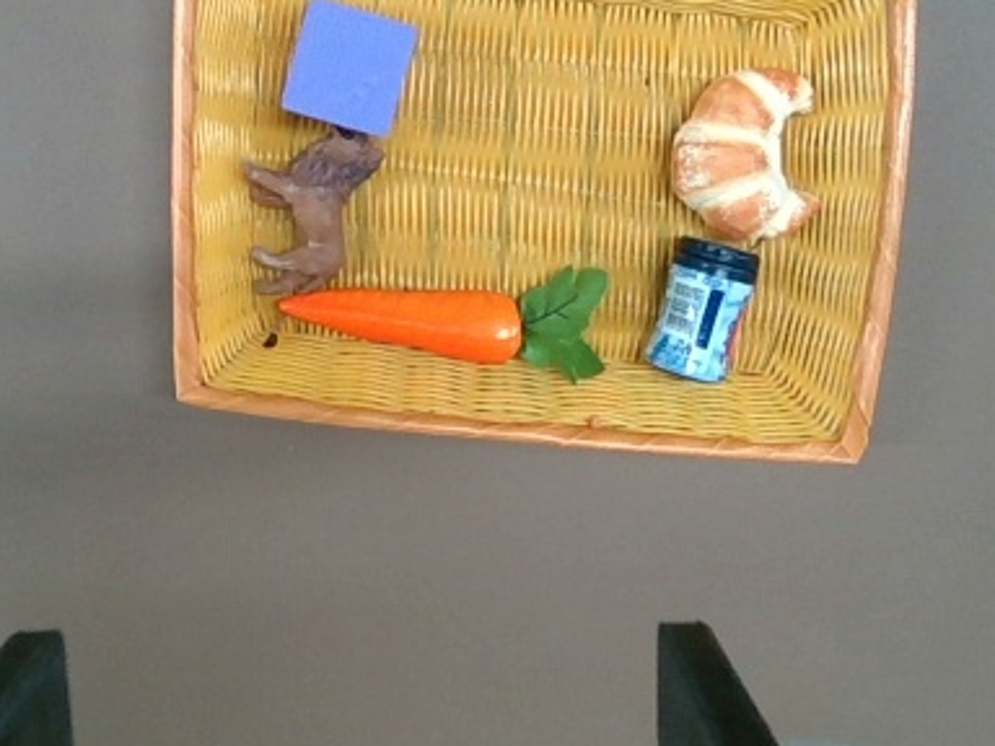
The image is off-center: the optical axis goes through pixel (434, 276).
**position of the croissant wrt camera, x right, y down, z forward, units centimeters?**
(16.1, -6.3, 55.6)

**Give three numbers, x, y, z, in centimeters: the position of the carrot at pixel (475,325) relative to the camera, with axes x right, y down, z forward.**
(2.4, 2.9, 58.6)

